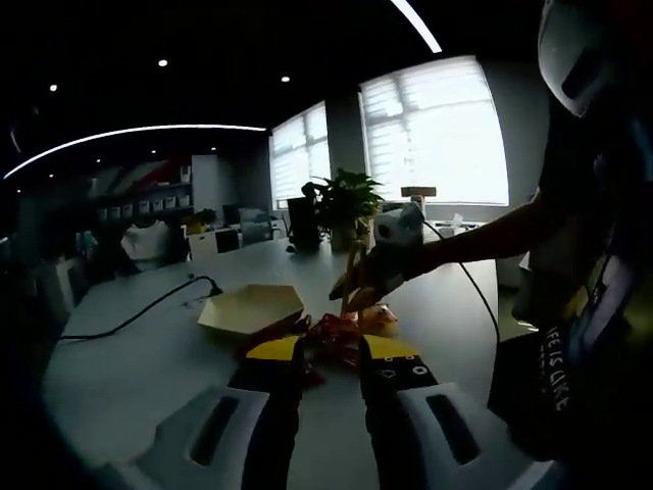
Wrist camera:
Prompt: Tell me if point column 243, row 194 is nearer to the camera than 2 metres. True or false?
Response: false

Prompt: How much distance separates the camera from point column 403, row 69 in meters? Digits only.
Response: 1.94

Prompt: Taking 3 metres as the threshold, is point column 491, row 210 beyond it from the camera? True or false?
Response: false

